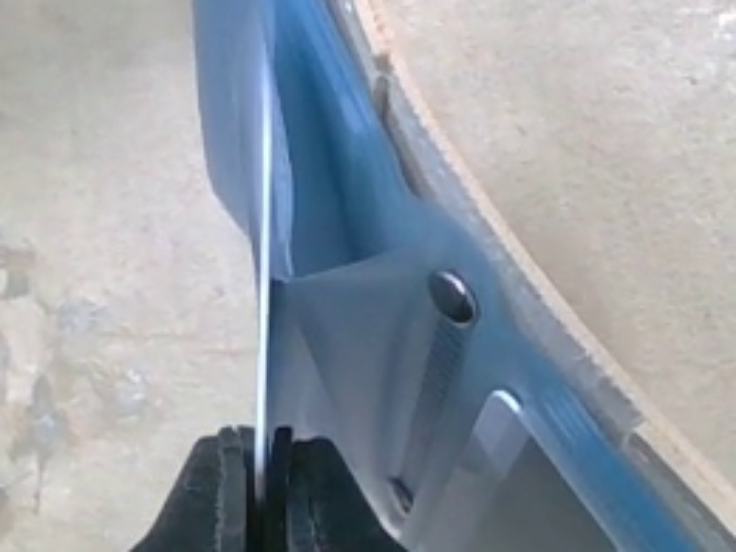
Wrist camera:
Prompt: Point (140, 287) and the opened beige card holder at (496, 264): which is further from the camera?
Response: point (140, 287)

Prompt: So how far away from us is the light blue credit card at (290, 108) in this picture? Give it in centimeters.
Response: about 13.3 cm

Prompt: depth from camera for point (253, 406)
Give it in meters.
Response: about 0.264 m

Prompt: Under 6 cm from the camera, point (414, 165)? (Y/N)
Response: N

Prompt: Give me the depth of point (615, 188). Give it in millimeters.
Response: about 241 mm

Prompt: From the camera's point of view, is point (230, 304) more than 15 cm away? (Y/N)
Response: Y

